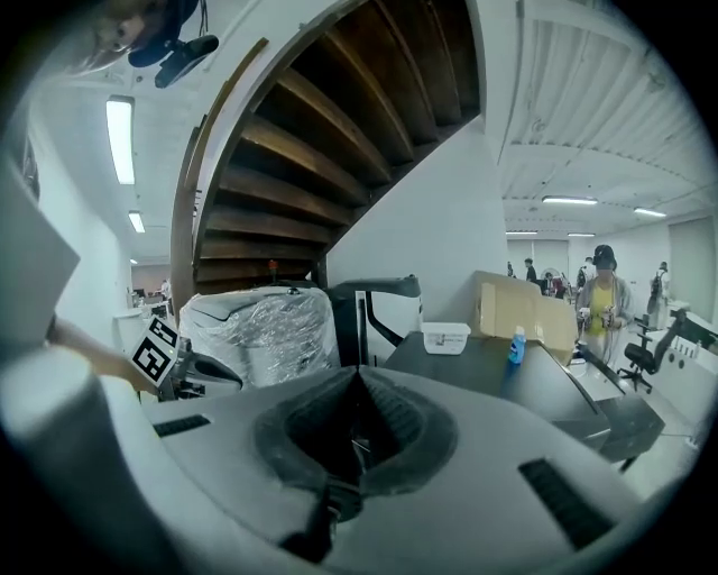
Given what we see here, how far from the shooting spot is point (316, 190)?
1.144 m

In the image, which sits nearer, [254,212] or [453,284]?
[254,212]

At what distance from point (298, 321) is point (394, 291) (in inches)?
25.41

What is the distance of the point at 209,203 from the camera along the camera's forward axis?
2.122 ft

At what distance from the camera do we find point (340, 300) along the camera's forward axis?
45.19 inches

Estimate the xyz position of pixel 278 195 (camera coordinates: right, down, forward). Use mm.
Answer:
(-486, -557, 921)

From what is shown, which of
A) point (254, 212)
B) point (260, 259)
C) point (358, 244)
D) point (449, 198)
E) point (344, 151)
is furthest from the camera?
point (358, 244)

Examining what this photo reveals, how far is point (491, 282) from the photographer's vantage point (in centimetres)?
100.0

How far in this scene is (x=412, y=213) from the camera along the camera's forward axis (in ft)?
4.427

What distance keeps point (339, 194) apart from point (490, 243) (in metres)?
1.264

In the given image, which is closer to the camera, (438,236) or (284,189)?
(284,189)

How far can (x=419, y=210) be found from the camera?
1.317 m

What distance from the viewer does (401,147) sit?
3.399ft

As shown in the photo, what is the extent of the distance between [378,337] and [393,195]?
1195 millimetres

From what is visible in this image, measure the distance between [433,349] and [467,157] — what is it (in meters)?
1.519

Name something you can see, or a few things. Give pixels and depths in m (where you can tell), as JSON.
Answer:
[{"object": "blue bottle", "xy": [516, 345]}, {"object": "white tub", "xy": [445, 336], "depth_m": 0.516}]

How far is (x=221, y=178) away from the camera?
1.937 ft

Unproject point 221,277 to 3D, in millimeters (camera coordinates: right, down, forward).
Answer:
(-1115, -65, 1171)
